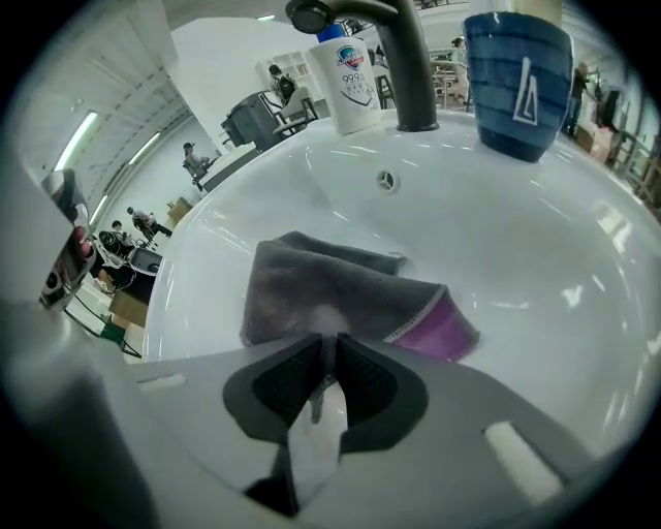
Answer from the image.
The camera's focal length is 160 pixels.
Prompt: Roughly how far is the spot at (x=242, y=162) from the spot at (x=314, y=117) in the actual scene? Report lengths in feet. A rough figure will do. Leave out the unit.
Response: 4

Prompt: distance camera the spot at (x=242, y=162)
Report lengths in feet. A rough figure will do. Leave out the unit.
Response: 3

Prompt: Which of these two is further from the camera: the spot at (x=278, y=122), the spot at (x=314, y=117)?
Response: spot at (x=278, y=122)

